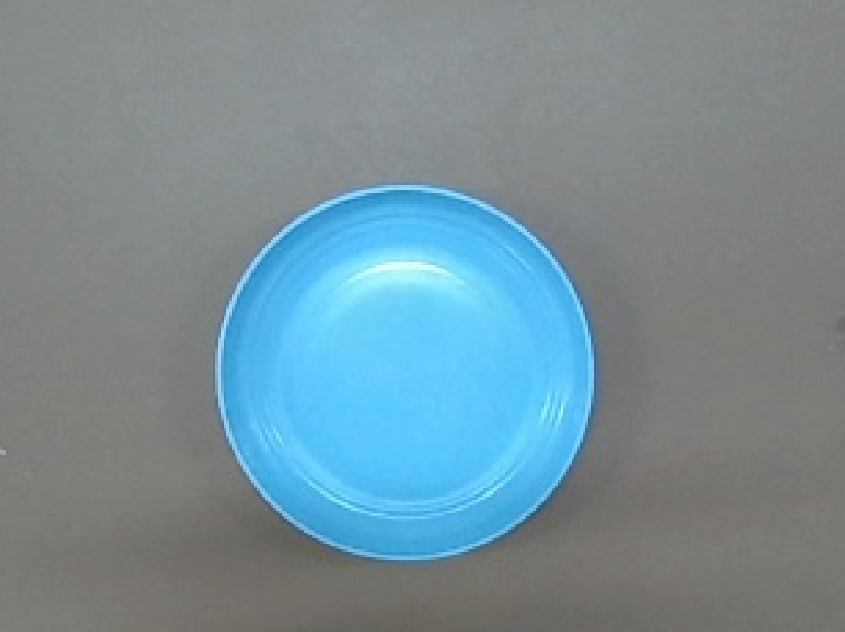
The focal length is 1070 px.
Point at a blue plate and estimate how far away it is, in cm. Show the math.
Location: (404, 376)
Endpoints: (216, 373), (595, 373)
Span in pixels = 595 - 216 = 379 px
Actual span ≈ 19.7 cm
Depth = focal length × actual span / span in pixels = 1070 × 19.7 / 379 = 55.6 cm
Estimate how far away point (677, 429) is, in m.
0.589
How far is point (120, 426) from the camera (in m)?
0.589
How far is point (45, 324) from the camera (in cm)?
57.8
